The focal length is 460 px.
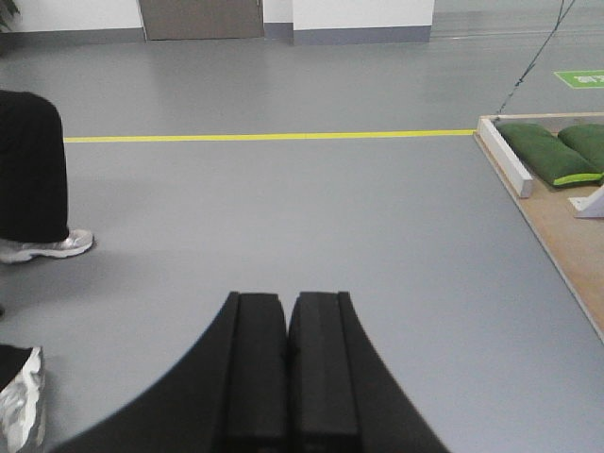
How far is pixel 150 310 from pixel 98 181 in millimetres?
812

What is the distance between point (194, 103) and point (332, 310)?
8.187ft

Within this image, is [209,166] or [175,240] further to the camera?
[209,166]

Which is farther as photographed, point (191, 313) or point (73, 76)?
point (73, 76)

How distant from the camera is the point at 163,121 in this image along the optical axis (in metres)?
2.357

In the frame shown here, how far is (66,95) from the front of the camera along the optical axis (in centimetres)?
271.5

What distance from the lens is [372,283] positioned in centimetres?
134.4

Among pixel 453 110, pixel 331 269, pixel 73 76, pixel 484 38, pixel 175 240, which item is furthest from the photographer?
pixel 484 38

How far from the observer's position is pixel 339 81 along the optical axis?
2.688 m

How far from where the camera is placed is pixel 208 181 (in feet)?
6.077

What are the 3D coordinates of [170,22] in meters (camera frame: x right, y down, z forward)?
(-0.903, -1.369, 3.514)

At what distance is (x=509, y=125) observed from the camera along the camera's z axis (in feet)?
6.369

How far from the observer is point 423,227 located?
1.544 m

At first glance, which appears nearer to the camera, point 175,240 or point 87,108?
point 175,240

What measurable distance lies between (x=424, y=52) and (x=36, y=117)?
2478mm

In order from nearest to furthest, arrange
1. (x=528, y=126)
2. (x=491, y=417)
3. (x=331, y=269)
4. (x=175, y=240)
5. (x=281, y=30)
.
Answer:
(x=491, y=417)
(x=331, y=269)
(x=175, y=240)
(x=528, y=126)
(x=281, y=30)

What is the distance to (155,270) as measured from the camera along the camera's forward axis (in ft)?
4.717

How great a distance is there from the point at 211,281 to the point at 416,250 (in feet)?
2.078

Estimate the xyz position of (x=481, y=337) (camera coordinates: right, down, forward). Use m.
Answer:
(0.475, 0.331, 1.172)

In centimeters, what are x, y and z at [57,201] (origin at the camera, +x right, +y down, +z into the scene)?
(-68.3, -1.0, 137.2)

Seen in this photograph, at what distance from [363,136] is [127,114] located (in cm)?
124.0

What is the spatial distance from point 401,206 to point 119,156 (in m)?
1.238

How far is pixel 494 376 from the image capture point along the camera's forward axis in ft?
3.544
